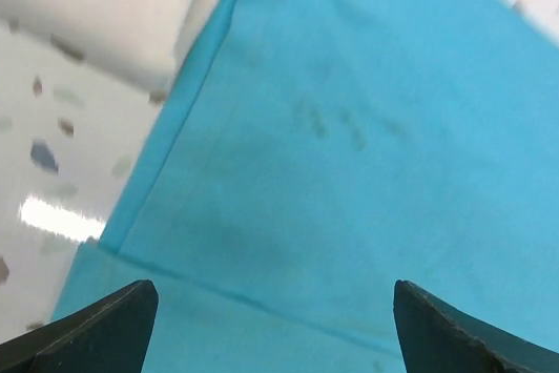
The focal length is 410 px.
Relative to my gripper, is the teal fabric @ (384,129) on the left or the right?
=> right
How far is the teal fabric @ (384,129) in front of your fingers, counting only the gripper's forward direction (centimetres)?
=> 11.3 cm
